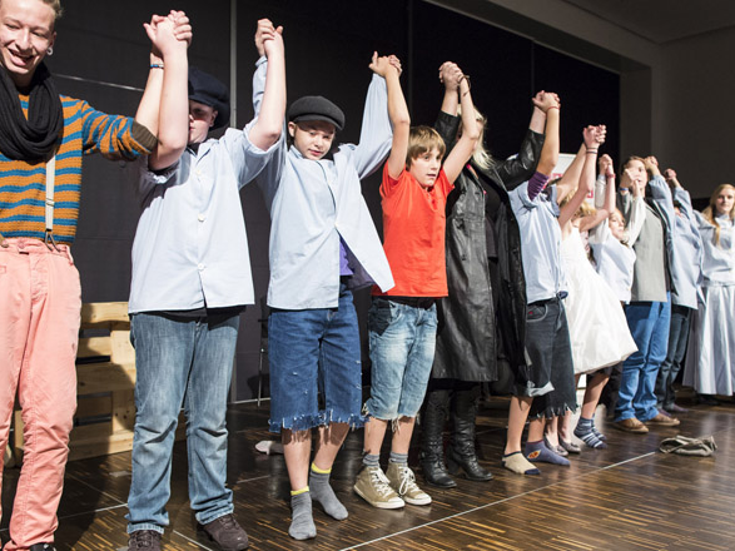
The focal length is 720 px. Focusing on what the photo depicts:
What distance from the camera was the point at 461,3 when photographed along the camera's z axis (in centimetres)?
727

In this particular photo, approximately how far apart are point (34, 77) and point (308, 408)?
1.21 metres

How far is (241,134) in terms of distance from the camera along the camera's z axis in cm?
224

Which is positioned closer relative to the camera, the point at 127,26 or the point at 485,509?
the point at 485,509

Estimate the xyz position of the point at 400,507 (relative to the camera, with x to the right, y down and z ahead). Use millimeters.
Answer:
(117, 828, 2550)

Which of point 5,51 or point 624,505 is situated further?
point 624,505

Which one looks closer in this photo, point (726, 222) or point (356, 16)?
point (726, 222)

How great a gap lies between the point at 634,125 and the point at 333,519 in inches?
351

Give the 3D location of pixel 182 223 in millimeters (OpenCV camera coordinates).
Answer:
(-518, -145, 2020)

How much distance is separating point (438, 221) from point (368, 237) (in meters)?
0.35

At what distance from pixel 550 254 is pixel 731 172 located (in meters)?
7.48

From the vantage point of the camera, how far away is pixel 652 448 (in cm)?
361

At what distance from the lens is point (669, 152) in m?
9.92

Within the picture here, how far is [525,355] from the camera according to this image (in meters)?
2.98

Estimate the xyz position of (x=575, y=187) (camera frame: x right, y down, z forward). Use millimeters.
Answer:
(1018, -432, 3476)

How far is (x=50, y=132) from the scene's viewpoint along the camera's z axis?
1.74m

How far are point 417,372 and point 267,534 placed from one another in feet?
2.52

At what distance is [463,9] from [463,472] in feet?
18.7

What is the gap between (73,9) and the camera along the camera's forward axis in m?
4.58

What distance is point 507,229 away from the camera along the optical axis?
2.99 metres

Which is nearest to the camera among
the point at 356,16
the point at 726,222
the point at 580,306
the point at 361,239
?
the point at 361,239

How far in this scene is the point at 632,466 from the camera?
3232 mm

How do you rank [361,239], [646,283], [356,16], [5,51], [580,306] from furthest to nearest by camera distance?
[356,16]
[646,283]
[580,306]
[361,239]
[5,51]
